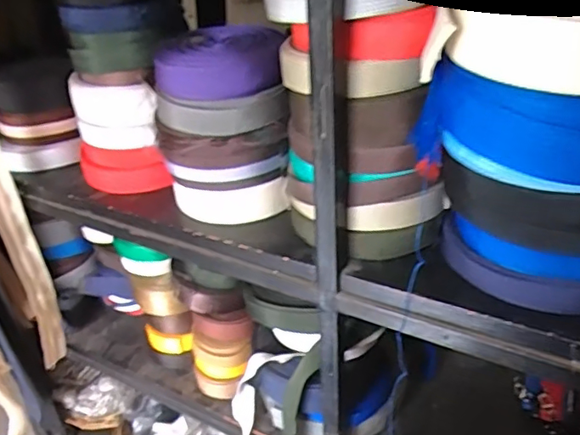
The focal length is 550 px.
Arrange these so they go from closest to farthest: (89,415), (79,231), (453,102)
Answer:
(453,102)
(79,231)
(89,415)

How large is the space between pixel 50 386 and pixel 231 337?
0.392 metres

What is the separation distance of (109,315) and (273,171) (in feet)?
1.416

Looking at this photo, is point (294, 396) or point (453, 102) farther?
point (294, 396)

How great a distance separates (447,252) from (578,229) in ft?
0.378

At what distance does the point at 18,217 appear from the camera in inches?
25.34

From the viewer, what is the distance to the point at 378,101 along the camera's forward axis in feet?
1.312

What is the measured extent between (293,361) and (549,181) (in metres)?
0.351

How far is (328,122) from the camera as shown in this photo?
382 millimetres

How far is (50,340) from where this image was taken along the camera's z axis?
724 millimetres

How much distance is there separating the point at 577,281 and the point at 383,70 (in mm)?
209

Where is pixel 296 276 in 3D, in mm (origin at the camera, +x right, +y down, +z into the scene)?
(6, 52, 482)

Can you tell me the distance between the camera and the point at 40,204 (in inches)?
25.96

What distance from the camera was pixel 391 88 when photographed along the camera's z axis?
39.5 centimetres

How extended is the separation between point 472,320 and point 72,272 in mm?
623

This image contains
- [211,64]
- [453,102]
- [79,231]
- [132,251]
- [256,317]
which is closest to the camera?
[453,102]

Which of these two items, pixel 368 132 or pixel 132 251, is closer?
pixel 368 132

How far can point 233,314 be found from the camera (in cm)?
65.6

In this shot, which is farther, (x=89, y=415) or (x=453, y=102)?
(x=89, y=415)

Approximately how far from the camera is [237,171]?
0.503 meters

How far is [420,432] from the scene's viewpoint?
2.083 feet

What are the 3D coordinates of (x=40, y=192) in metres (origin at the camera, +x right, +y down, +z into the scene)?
(-0.293, -0.029, 0.639)

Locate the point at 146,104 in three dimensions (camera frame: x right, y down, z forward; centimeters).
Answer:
(-14.3, -11.2, 54.4)
